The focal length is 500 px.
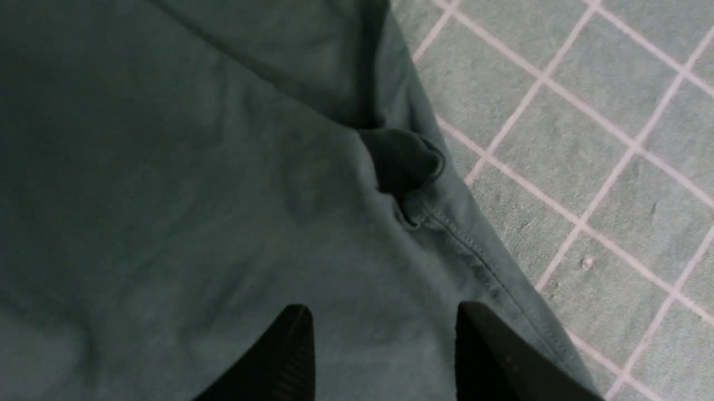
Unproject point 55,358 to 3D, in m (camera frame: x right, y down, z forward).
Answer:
(-0.116, 0.056, 0.188)

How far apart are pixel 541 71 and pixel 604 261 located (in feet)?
0.273

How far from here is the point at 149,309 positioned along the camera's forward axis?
0.191m

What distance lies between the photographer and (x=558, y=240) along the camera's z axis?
0.683 ft

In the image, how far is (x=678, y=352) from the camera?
20.8 cm

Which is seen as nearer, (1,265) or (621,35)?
(1,265)

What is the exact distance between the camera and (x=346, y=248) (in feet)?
0.646

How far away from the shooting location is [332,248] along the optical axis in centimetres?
19.7

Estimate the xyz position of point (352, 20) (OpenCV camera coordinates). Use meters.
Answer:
(-0.006, -0.076, 0.203)

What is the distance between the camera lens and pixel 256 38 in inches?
7.79

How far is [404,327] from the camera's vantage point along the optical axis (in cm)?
19.6

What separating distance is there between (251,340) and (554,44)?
172 millimetres

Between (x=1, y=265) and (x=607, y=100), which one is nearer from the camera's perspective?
(x=1, y=265)

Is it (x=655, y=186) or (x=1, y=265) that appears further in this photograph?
(x=655, y=186)

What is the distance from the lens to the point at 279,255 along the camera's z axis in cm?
19.6

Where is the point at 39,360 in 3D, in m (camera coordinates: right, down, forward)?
(-0.121, 0.056, 0.188)

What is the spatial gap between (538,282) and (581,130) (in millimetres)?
66

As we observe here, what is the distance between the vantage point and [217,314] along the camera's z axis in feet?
0.637

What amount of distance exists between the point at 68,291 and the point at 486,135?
0.172 m

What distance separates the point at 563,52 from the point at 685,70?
54mm

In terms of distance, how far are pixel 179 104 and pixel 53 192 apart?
5.7 cm
